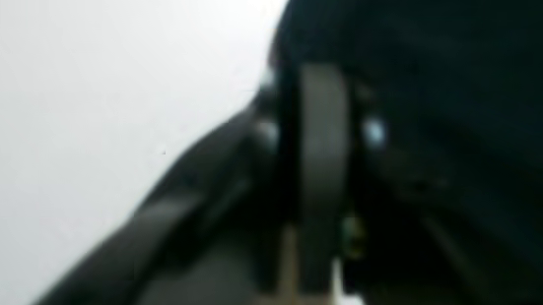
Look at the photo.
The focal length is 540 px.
What is the depth value of the point at column 178, row 79 in cm? Answer: 12 centimetres
Estimate how far from the lens the point at column 9, row 241 is. In cm, please. Answer: 12 centimetres
Estimate the camera's range to the point at column 102, row 154. In cm, please. Answer: 12 centimetres
What is the depth value of the point at column 213, row 79 in cm? Answer: 12 centimetres
Can you tell how far the point at column 29, row 156 is from the camera in cm? Answer: 12 centimetres
What's the length of the vector from the point at column 178, row 79 to the point at column 102, row 154 in cm? Answer: 2 centimetres
